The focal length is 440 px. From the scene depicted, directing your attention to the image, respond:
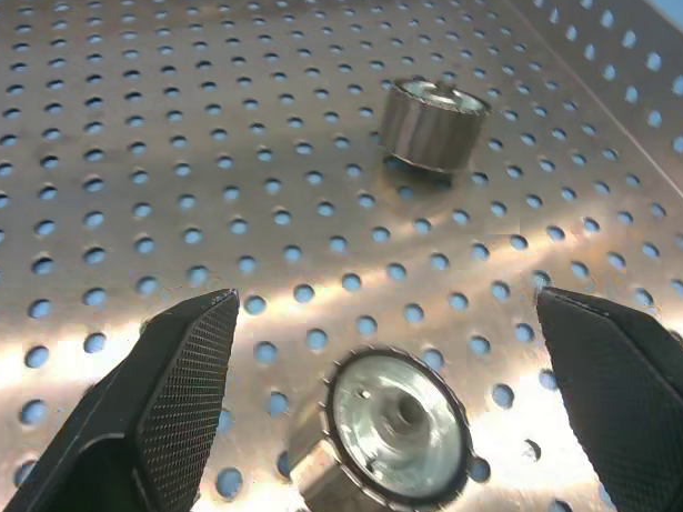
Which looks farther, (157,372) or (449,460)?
(449,460)

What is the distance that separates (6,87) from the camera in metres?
0.219

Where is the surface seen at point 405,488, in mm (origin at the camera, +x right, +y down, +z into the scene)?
(16, 58, 110)

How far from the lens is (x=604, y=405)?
0.076m

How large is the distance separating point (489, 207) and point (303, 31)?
0.157 meters

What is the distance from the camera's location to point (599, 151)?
235mm

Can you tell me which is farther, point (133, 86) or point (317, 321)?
point (133, 86)

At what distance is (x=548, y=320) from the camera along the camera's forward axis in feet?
0.332

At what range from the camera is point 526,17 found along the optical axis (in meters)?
0.296

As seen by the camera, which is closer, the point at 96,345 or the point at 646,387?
the point at 646,387

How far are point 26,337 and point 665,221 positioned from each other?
28.3cm

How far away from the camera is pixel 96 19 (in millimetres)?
255

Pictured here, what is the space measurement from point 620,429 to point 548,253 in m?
0.137

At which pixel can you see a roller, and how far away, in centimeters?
[384, 435], 11.7 centimeters

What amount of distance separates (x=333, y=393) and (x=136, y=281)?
95 millimetres

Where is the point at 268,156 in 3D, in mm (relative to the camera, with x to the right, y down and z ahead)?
(-36, -49, 212)

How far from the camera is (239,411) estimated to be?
15.0 centimetres

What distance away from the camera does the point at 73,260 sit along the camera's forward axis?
17.2 centimetres
